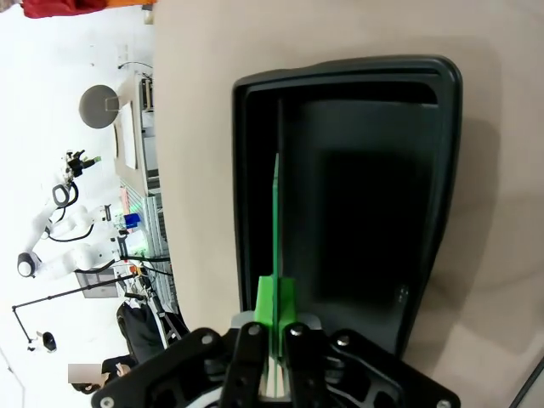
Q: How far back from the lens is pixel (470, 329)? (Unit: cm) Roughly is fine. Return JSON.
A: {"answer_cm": 11}
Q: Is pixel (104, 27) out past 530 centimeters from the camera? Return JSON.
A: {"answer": false}
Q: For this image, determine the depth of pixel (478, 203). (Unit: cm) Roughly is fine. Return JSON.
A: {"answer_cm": 10}
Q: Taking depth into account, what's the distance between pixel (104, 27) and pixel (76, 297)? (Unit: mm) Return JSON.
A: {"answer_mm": 2562}
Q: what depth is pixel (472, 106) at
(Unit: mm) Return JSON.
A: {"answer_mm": 98}
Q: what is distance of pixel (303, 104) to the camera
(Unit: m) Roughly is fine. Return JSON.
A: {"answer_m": 0.18}
